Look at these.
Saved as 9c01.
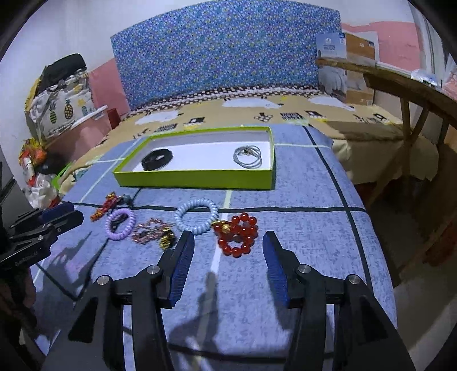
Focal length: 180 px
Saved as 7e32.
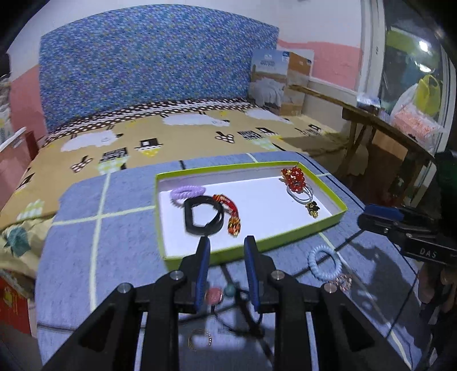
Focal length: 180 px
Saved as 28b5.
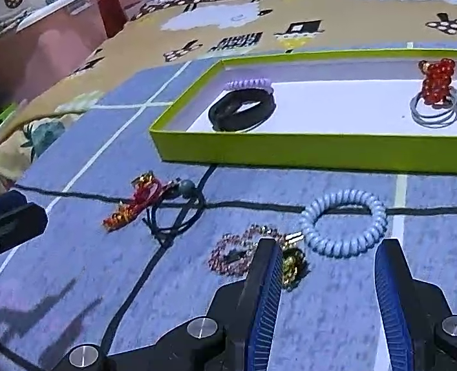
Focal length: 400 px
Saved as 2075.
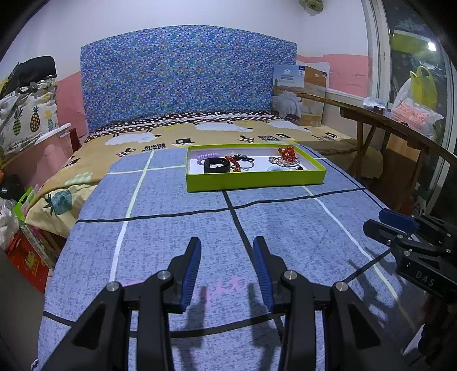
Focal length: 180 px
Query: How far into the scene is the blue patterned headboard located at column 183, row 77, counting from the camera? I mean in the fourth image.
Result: Approx. 112.8 cm
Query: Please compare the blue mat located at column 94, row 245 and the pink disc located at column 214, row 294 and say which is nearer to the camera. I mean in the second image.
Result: The pink disc
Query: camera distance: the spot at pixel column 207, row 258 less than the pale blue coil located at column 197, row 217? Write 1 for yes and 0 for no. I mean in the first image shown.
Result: 1
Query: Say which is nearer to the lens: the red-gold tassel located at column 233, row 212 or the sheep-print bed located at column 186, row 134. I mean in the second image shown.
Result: The red-gold tassel
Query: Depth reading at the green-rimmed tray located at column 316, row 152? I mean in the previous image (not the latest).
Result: Approx. 28.1 cm
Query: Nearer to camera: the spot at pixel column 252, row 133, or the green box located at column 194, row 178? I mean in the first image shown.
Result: The green box located at column 194, row 178
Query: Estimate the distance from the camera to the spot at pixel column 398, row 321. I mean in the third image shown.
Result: Approx. 8.1 cm
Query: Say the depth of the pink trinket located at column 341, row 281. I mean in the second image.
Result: Approx. 16.9 cm
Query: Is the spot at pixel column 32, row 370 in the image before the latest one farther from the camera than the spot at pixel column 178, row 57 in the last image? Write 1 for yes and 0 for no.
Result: 0
